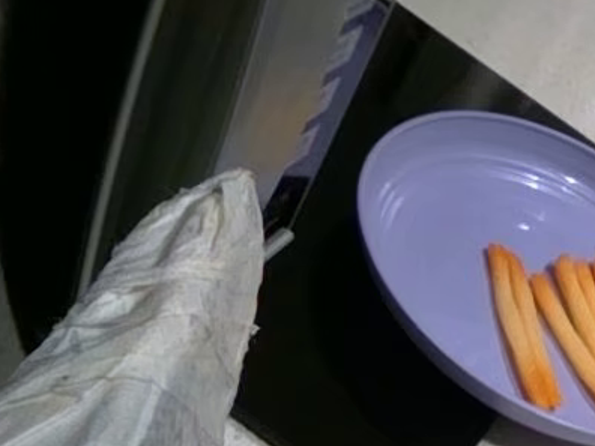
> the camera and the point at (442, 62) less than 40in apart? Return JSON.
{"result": true}
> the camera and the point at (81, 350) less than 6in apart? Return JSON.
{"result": true}
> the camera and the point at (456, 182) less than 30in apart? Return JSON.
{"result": true}
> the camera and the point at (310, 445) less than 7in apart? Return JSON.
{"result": false}
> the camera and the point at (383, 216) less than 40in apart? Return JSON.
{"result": true}
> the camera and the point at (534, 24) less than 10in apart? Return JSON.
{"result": false}
